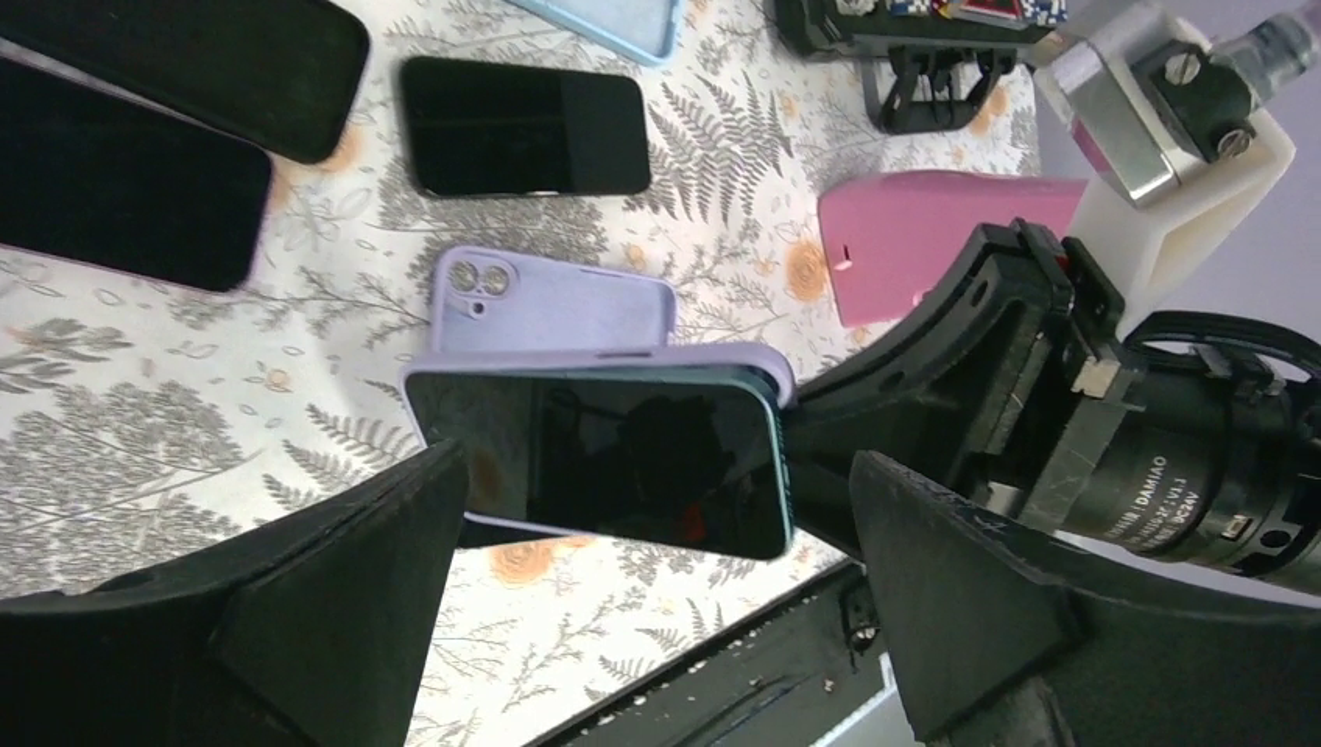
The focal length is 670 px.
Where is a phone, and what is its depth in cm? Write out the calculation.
Pixel: (516, 131)
Endpoints: (525, 67), (525, 193)
Size in pixels = 193 - 67 = 126 px
True size ≈ 6.9 cm
Depth = focal length * true size / size in pixels = 670 * 6.9 / 126 = 36.7 cm
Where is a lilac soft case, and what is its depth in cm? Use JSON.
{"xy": [570, 307], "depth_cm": 39.6}
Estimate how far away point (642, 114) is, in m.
0.41
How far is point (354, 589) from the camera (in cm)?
9.6
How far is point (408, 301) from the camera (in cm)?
34.6
